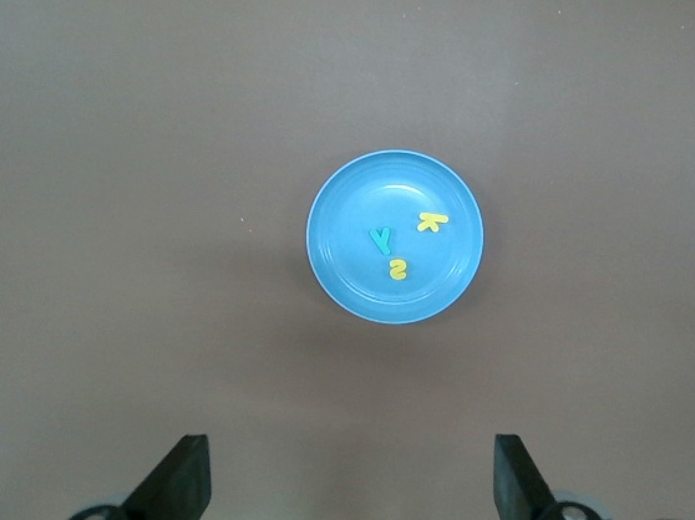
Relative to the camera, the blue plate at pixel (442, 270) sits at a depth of five hundred sixty-seven millimetres.
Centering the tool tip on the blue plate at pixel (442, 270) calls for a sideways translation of seventy-nine millimetres right.
